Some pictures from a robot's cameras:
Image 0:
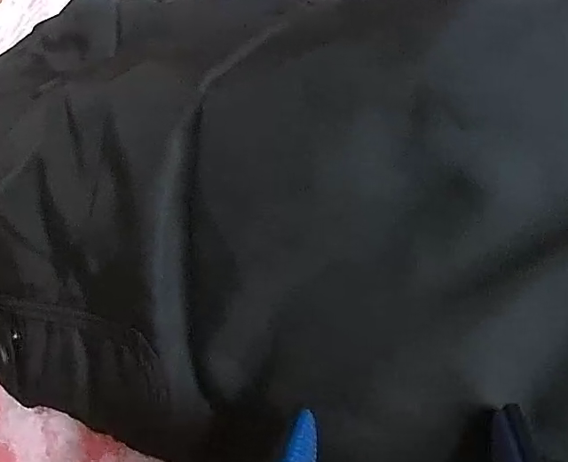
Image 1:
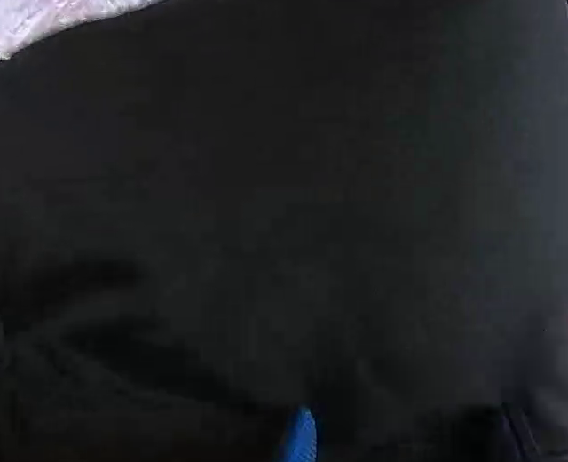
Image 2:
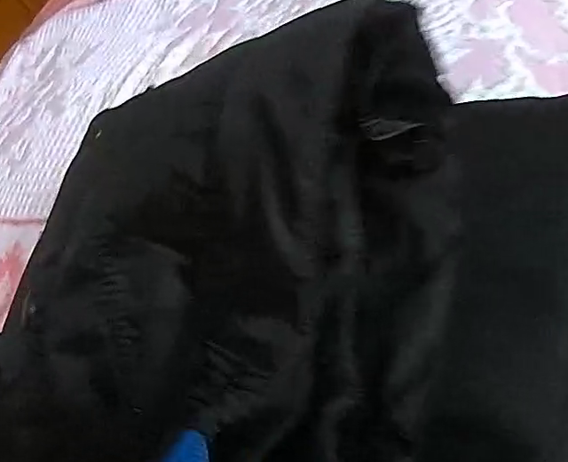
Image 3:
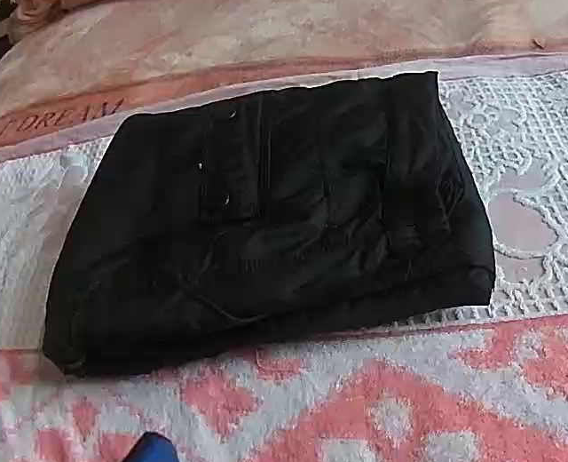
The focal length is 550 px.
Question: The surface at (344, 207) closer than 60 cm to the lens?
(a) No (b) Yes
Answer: b

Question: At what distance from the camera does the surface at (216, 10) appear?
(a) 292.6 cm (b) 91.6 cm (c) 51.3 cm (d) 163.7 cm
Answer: b

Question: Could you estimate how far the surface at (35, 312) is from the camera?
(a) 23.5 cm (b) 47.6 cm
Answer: b

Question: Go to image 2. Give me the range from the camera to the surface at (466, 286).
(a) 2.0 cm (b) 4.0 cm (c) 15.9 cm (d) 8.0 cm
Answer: c

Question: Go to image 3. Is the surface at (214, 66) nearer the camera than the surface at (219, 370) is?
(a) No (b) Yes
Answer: a

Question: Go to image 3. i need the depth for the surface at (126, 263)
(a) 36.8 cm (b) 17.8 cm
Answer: a

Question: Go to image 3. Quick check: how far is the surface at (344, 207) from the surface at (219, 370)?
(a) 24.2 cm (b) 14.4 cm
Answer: b

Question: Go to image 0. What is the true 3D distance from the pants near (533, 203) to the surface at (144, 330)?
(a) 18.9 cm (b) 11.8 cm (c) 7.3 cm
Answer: b

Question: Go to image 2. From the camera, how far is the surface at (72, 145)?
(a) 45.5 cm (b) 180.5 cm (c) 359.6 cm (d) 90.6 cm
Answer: a

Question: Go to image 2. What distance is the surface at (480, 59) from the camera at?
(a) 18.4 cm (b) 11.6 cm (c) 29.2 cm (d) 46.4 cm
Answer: c

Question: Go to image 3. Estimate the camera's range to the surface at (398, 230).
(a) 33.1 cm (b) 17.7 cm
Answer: a

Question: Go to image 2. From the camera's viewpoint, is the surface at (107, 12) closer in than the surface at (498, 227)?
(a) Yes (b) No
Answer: b

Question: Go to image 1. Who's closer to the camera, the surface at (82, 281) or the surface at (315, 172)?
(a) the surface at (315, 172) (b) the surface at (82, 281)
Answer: a

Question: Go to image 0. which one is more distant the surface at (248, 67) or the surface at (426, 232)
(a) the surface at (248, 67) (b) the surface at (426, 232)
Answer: a

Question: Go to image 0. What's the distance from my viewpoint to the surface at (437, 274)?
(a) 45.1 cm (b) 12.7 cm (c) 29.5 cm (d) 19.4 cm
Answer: b

